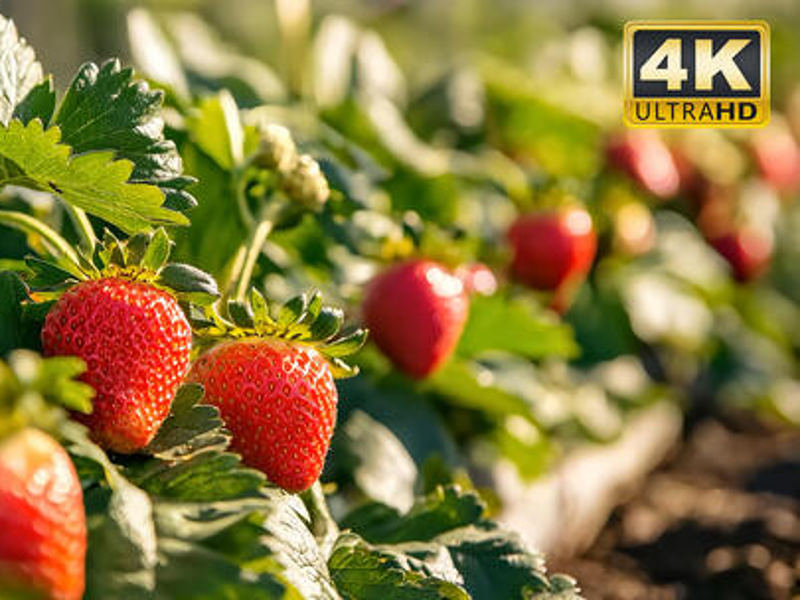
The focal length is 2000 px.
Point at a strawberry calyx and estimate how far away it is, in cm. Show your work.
Location: (127, 267)
Edges: (26, 263), (214, 281)
Span in pixels = sqrt((214 - 26)**2 + (281 - 263)**2) = 189 px
Physical span ~ 3.9 cm
Depth = focal length * physical span / span in pixels = 2000 * 3.9 / 189 = 41.3 cm
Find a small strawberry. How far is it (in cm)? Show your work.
Location: (125, 342)
Edges: (121, 450), (135, 237)
Span in pixels = sqrt((135 - 121)**2 + (450 - 237)**2) = 213 px
Physical span ~ 4.3 cm
Depth = focal length * physical span / span in pixels = 2000 * 4.3 / 213 = 40.4 cm
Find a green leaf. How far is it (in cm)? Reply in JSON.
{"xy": [68, 172], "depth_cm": 41.3}
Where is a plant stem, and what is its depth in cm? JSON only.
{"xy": [30, 227], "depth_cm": 44.2}
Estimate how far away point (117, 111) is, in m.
0.43
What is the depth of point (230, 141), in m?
0.52
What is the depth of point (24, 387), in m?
0.35
